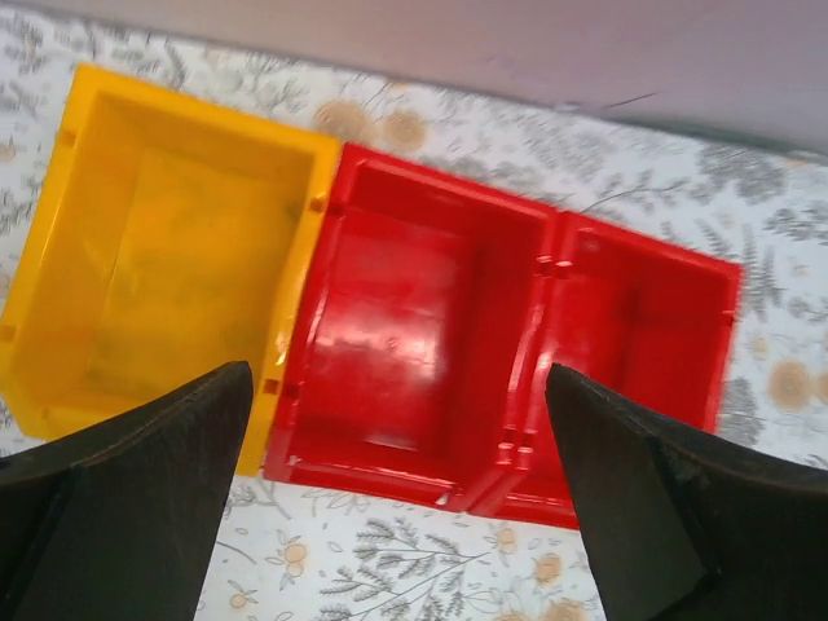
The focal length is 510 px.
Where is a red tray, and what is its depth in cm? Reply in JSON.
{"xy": [409, 371], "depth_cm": 32.8}
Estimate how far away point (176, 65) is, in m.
0.304
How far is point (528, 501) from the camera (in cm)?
30.1
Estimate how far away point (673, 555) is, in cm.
8.1
